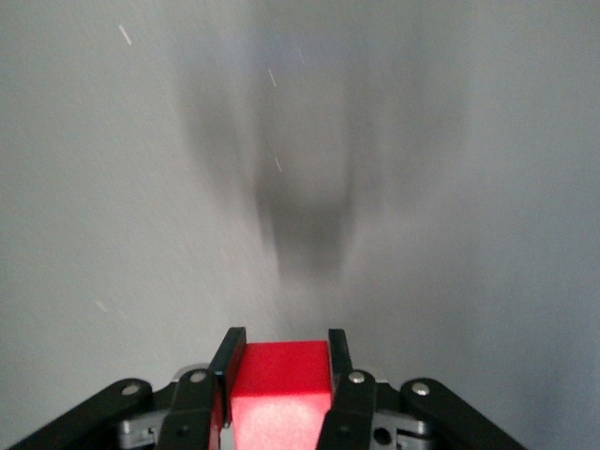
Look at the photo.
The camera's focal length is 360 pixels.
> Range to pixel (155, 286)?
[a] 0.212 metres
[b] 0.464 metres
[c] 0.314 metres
a
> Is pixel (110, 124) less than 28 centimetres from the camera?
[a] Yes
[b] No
a
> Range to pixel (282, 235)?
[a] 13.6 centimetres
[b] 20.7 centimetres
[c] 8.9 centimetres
b
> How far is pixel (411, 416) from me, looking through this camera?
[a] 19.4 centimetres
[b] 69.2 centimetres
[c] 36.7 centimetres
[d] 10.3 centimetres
d
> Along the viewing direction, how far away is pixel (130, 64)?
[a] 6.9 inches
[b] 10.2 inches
a
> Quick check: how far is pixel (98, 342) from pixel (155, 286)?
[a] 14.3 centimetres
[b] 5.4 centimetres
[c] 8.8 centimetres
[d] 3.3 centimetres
b
